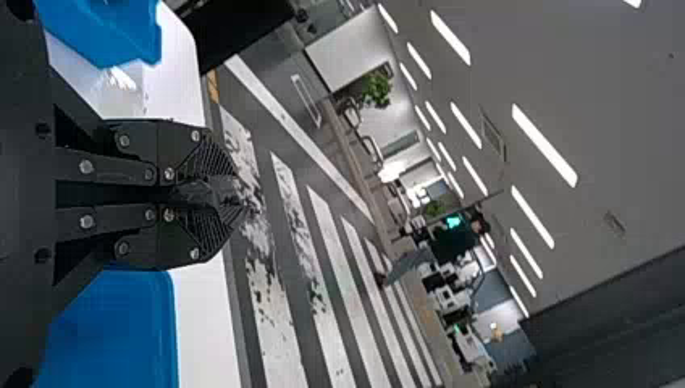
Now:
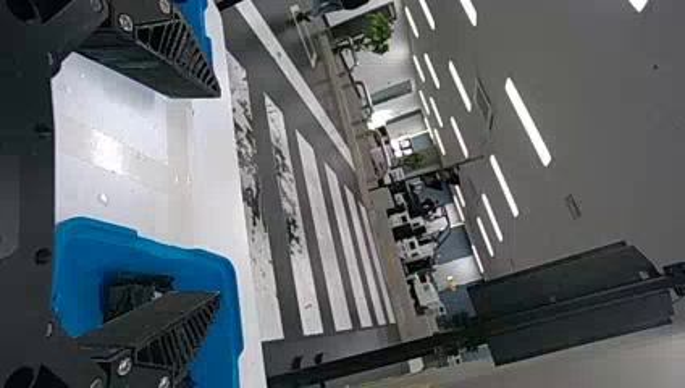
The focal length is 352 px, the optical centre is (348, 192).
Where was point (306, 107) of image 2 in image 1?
[315, 164]
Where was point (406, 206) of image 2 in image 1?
[432, 253]
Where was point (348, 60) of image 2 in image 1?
[352, 118]
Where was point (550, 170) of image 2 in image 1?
[579, 190]
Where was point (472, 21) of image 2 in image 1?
[466, 62]
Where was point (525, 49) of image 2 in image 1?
[525, 73]
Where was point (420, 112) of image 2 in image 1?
[431, 159]
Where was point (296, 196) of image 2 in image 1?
[314, 251]
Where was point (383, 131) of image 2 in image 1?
[398, 183]
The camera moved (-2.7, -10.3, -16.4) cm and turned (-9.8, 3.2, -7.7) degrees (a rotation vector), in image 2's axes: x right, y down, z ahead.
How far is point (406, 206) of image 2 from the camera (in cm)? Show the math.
Match in image 1: (432, 253)
Lens distortion: small
Corrected for the turn = (432, 253) rotated by (9.8, -3.2, 7.7) degrees = (406, 201)
Shift in y = 201 − 206 = -5 px, too small to triangulate
Estimated depth ≈ 790.1 cm
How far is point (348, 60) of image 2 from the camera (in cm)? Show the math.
Match in image 1: (352, 118)
Lens distortion: small
Corrected for the turn = (352, 118) rotated by (9.8, -3.2, 7.7) degrees = (347, 52)
Shift in y = 52 − 60 = -8 px, too small to triangulate
Estimated depth ≈ 727.1 cm
